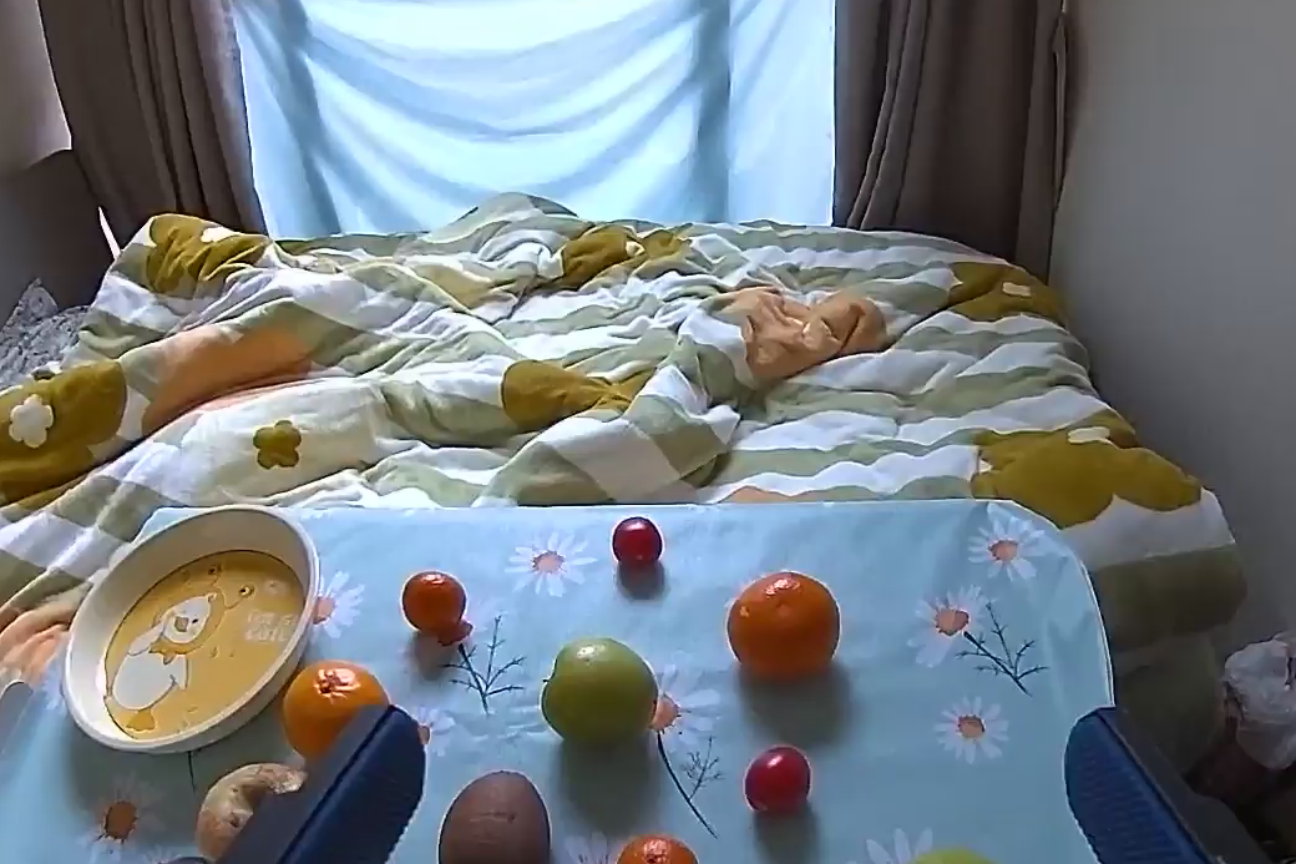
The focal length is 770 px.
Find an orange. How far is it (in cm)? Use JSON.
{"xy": [781, 617], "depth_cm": 38.1}
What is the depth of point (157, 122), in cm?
110.5
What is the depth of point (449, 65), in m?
1.35
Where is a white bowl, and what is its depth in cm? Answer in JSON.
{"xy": [234, 528], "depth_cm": 45.1}
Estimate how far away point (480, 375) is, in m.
0.89
